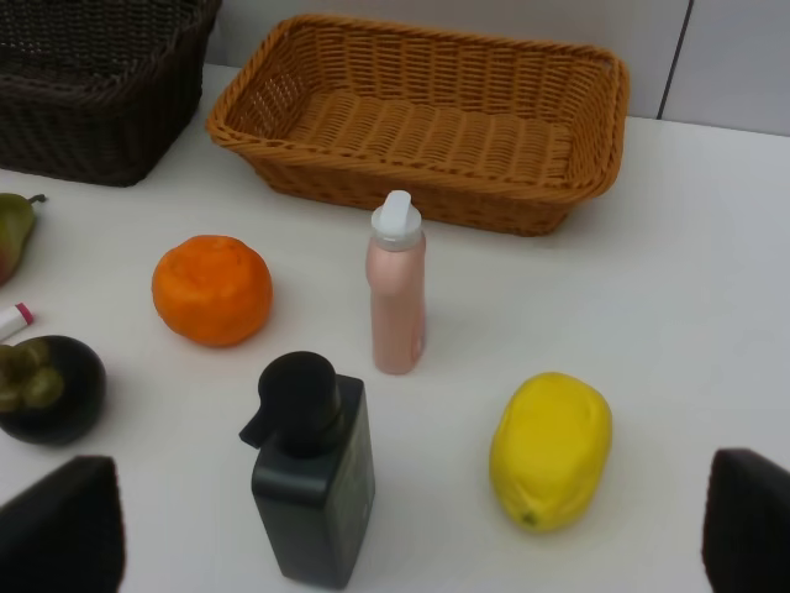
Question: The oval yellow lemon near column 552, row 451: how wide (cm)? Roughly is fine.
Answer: 6 cm.

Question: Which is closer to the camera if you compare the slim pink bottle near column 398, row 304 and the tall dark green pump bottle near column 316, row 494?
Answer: The tall dark green pump bottle.

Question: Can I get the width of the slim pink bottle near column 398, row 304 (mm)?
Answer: 33 mm.

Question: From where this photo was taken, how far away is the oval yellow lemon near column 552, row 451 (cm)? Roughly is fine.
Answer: 37 cm.

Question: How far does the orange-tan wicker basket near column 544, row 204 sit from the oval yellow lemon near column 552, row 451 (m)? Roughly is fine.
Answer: 0.19 m.

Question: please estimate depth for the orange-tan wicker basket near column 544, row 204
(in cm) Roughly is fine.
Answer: 50 cm.

